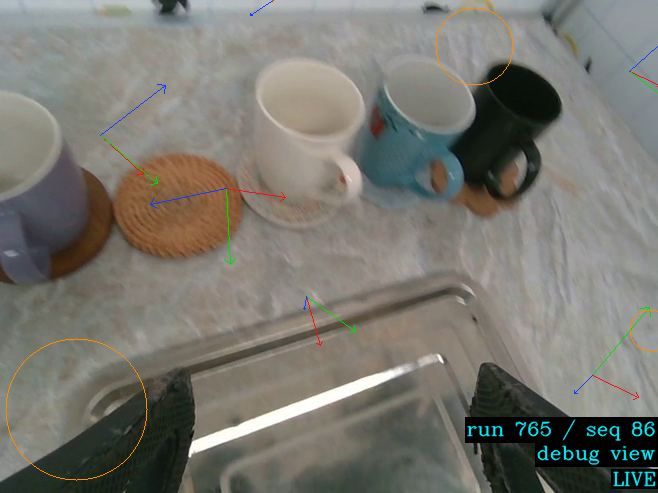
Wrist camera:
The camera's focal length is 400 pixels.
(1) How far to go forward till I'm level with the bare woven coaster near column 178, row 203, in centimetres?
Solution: approximately 26.1 cm
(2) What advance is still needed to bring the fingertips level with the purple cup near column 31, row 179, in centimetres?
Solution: approximately 15.7 cm
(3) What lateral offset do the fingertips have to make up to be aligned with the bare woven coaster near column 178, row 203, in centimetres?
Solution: left: 13.4 cm
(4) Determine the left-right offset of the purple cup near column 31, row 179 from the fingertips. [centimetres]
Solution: left: 17.7 cm
